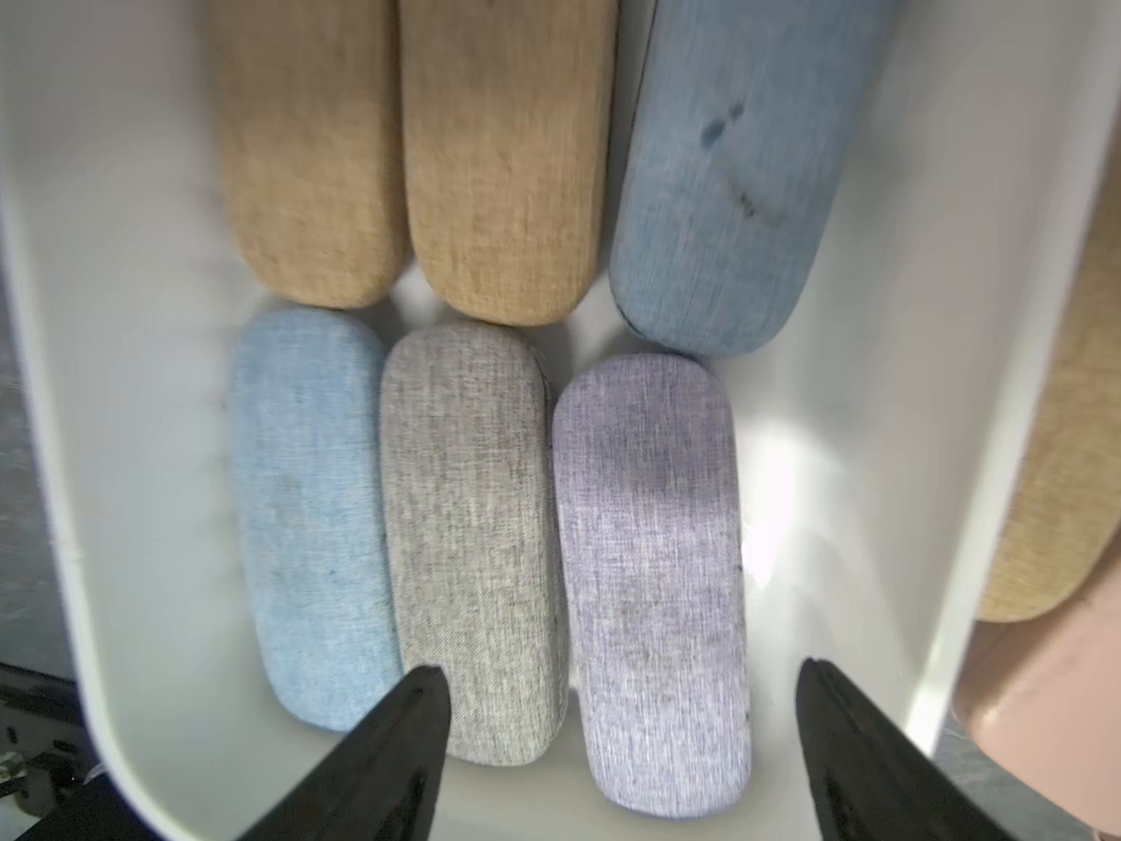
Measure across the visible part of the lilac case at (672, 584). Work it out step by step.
Actual size ~ 5.9 cm
Endpoints: (566, 594), (744, 579)
Size in pixels = sqrt((744 - 566)**2 + (594 - 579)**2) = 179 px
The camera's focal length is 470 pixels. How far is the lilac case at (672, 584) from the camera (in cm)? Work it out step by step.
Depth = focal length * actual size / size in pixels = 470 * 5.9 / 179 = 15.5 cm
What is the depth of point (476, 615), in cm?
16.4
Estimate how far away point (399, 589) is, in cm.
16.9
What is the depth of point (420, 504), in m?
0.16
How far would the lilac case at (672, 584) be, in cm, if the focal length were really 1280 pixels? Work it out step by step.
Depth = focal length * actual size / size in pixels = 1280 * 5.9 / 179 = 42.2 cm
